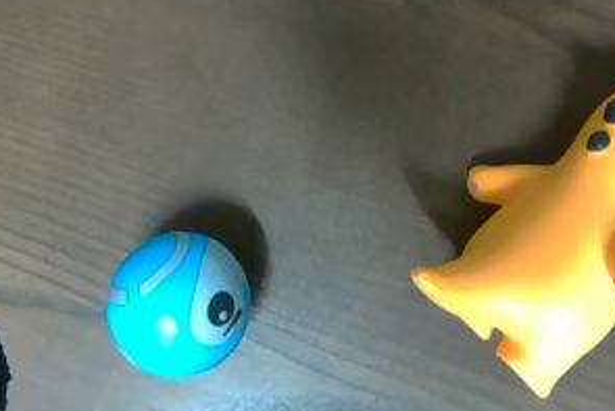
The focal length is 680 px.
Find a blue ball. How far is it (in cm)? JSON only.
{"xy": [180, 295], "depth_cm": 26.1}
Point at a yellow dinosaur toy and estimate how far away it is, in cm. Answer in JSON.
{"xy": [561, 261], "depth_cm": 25.6}
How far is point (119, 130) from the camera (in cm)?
33.3
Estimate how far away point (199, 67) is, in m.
0.337
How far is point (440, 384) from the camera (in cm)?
30.6
